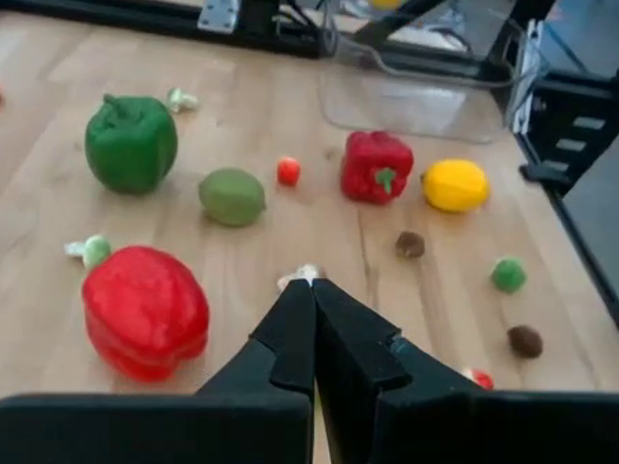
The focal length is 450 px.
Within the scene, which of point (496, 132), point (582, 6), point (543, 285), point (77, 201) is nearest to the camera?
point (77, 201)

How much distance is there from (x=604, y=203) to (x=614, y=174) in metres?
0.26

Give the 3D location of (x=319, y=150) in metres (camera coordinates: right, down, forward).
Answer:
(0.010, -0.093, 0.514)

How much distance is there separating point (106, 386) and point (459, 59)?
0.70 meters

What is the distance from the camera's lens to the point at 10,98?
0.46m

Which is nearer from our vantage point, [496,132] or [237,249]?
[237,249]

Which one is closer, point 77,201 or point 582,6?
point 77,201

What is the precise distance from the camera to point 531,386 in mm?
366

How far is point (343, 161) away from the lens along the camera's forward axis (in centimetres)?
46.4

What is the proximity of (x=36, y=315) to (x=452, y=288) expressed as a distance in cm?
34.6

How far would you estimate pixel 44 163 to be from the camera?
410 millimetres

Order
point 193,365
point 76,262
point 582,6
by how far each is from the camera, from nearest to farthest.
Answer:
point 193,365 < point 76,262 < point 582,6

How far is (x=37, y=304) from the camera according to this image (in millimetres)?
315

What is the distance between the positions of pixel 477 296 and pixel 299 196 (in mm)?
191

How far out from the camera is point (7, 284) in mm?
319

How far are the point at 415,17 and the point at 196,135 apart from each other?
379 mm

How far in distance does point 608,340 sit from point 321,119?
1.218 ft

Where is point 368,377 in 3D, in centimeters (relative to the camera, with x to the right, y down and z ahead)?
(0.8, 2.0, 6.3)

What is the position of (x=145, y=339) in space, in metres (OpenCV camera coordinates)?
(-0.097, 0.063, 0.254)

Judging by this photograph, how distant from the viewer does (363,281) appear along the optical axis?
0.40m

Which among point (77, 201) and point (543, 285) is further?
point (543, 285)

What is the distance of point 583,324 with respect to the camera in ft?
1.39

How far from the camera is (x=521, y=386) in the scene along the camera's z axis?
0.36m
